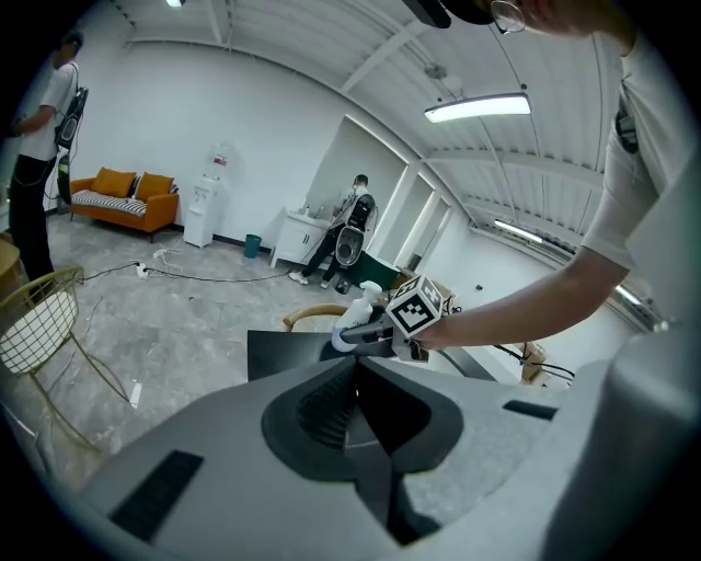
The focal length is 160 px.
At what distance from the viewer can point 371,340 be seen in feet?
0.982

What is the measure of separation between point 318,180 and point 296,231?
951mm

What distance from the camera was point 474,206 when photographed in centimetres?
316.2

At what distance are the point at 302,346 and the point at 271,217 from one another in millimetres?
2412

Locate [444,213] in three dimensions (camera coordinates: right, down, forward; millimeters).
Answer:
(2375, -1706, 3822)

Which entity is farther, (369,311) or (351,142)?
(351,142)

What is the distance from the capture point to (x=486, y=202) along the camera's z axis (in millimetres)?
2915

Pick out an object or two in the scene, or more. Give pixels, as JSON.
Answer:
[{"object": "orange sofa", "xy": [116, 191]}]

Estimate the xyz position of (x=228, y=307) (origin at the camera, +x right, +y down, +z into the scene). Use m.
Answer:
(-1.022, 0.236, 1.167)

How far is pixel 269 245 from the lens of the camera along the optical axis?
2388mm

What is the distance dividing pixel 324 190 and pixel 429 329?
2641mm

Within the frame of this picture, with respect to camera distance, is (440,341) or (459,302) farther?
(459,302)

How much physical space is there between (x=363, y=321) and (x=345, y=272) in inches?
104.20

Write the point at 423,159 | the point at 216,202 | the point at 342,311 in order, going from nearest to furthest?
the point at 342,311, the point at 216,202, the point at 423,159

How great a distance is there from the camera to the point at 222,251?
182.6cm

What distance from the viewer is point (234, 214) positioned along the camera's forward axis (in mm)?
1943

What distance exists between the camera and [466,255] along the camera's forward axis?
4448 mm

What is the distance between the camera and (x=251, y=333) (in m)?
0.287
